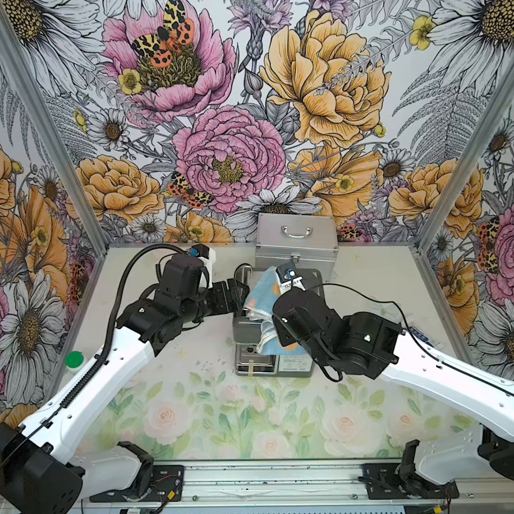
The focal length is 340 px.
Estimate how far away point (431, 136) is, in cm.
96.3
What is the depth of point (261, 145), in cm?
98.1
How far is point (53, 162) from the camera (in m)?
0.967
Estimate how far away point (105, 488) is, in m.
0.572
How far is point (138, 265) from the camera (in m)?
0.666
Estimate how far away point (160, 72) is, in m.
0.836
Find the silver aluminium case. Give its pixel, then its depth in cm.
(301, 241), 104.3 cm
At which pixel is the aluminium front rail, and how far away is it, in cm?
(235, 487), 76.5 cm
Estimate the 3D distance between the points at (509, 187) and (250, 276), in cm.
70.9
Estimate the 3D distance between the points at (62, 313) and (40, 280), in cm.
15.0
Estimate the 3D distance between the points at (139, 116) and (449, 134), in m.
0.869
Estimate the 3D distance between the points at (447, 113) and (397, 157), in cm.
16.1
